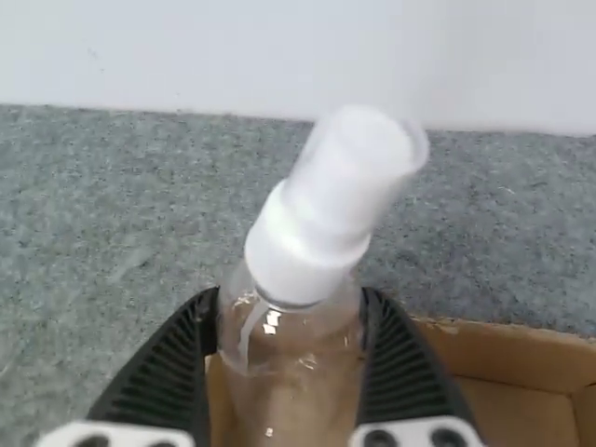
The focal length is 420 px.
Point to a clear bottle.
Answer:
[280, 373]

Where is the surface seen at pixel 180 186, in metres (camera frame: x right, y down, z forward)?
(-0.078, -0.023, 0.258)

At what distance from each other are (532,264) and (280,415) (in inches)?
6.43

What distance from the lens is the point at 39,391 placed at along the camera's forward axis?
19.5 cm

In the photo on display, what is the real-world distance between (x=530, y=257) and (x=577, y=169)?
7.4cm

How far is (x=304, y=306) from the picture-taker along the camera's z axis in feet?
0.38

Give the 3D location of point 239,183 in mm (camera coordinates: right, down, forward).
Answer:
(-41, -25, 258)

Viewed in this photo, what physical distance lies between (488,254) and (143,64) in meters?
0.23

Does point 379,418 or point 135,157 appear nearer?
point 379,418

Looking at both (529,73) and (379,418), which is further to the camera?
(529,73)

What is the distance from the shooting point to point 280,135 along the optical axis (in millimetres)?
276

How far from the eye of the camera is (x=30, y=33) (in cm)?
24.7

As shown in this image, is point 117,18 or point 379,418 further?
point 117,18

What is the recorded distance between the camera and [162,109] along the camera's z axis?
289 millimetres

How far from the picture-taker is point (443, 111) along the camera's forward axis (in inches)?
10.55

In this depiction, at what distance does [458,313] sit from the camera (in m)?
0.21

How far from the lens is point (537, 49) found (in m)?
0.23

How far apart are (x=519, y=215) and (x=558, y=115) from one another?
74mm
